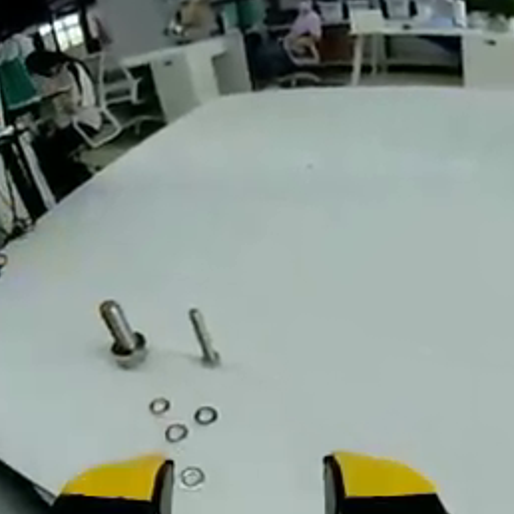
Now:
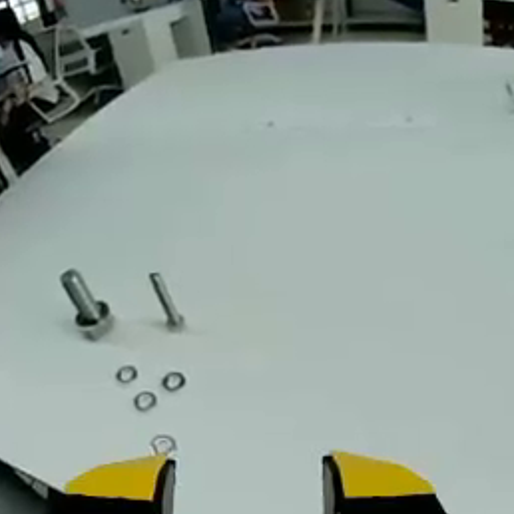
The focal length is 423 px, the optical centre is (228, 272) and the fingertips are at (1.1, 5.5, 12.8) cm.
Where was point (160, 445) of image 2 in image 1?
[189, 477]
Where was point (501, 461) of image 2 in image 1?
out of view
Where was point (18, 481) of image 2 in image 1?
[36, 496]
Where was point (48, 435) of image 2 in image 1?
[75, 458]
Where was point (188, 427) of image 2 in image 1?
[217, 461]
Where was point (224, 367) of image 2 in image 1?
[256, 402]
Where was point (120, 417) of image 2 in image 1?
[150, 446]
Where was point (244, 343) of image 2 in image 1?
[277, 382]
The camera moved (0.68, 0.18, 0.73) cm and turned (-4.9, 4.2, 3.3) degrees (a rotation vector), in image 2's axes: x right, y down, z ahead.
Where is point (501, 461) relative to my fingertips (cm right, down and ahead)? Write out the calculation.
In image 1: out of view, so can't triangulate
Estimated depth ≈ 21.2 cm
Right of the camera ≈ 17.7 cm
Down from the camera ≈ 12.2 cm
Offset = (right, down, depth) − fingertips = (17.7, 12.2, 21.2) − (1.1, 5.5, 12.8) = (16.6, 6.7, 8.4) cm
Between the fingers? no
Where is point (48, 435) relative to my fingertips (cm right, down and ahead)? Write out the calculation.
In image 1: (75, 458)
Lens distortion: too large to triangulate
Estimated depth ≈ 30.5 cm
Right of the camera ≈ -14.8 cm
Down from the camera ≈ 13.3 cm
Offset = (right, down, depth) − fingertips = (-14.8, 13.3, 30.5) − (1.1, 5.5, 12.8) = (-15.9, 7.8, 17.7) cm
Between the fingers? no
